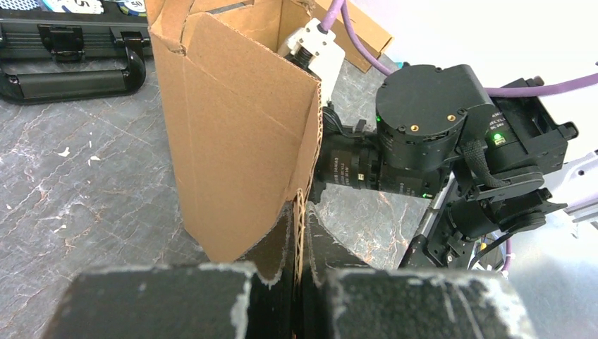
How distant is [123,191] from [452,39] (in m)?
0.64

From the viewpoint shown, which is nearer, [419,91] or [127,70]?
[419,91]

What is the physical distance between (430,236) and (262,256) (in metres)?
0.41

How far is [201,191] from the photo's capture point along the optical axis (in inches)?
9.20

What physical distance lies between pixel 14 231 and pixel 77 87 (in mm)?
150

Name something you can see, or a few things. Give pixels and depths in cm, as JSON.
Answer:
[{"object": "upright panel", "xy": [236, 133], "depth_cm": 17.2}]

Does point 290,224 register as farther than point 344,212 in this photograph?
No

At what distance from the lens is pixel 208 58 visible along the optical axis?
15.6 cm

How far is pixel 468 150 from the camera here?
0.727 ft

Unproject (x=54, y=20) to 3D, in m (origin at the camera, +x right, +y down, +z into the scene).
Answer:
(-0.240, -0.144, 0.291)

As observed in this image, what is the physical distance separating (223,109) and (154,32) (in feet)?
0.18

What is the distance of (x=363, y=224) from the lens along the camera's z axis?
40.8 centimetres

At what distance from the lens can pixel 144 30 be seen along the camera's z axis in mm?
339

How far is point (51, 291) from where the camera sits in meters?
0.24

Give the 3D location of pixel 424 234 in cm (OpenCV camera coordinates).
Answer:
(17.8, 9.5, 44.7)

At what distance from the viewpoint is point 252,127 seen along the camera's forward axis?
162 millimetres

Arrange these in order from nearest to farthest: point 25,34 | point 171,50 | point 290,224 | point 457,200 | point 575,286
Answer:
point 290,224
point 171,50
point 25,34
point 457,200
point 575,286

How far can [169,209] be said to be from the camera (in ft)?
1.01
